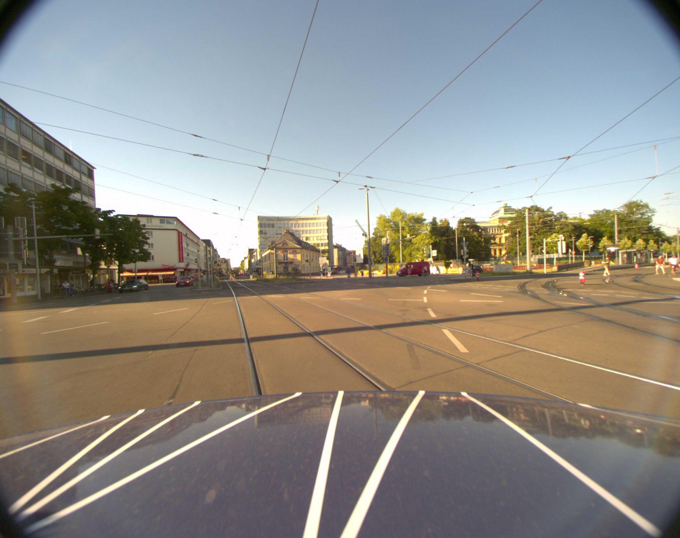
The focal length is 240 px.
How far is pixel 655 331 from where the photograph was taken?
547 centimetres

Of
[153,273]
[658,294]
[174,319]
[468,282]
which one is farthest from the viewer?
[153,273]

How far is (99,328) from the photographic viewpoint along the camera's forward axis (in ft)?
25.5

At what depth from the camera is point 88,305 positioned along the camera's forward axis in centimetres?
1509

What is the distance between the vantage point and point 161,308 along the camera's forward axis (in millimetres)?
12030

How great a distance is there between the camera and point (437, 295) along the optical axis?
12727 millimetres

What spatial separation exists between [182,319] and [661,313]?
50.3 feet

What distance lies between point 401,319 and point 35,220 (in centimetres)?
3569

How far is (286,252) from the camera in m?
75.3

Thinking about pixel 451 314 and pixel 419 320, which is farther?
pixel 451 314

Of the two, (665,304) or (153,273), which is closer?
(665,304)

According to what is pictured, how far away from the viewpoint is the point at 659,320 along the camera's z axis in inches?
253

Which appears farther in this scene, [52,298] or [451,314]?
[52,298]

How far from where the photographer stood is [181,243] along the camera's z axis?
5866 centimetres

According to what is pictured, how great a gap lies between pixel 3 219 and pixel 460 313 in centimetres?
3318

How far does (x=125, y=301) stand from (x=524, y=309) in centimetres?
2291

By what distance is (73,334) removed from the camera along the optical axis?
7.06m

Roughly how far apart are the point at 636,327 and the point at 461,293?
25.2 feet

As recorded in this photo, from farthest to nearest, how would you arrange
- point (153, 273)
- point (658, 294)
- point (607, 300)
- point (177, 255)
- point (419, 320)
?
point (177, 255), point (153, 273), point (658, 294), point (607, 300), point (419, 320)

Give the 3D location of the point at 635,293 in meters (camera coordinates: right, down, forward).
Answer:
(13.92, 1.03, 11.32)

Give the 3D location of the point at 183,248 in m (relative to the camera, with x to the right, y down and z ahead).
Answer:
(-38.95, -5.67, 58.98)

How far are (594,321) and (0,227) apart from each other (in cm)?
3635

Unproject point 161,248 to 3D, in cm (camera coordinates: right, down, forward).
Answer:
(-4263, -536, 5668)
